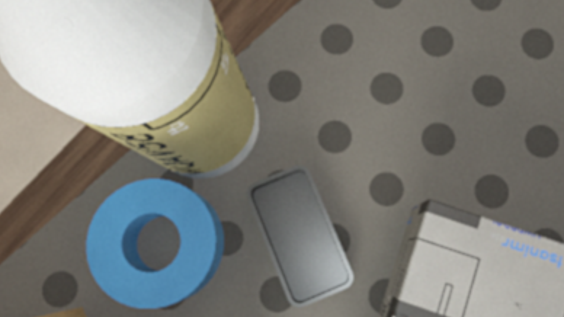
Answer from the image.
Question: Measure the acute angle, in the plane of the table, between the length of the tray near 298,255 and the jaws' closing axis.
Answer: 67 degrees.

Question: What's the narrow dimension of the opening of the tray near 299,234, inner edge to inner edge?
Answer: 34 mm.

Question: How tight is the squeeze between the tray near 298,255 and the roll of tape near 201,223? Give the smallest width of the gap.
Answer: 21 mm.

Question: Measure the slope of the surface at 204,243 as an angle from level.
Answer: 0 degrees.

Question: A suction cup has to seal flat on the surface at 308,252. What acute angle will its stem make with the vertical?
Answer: 0 degrees.

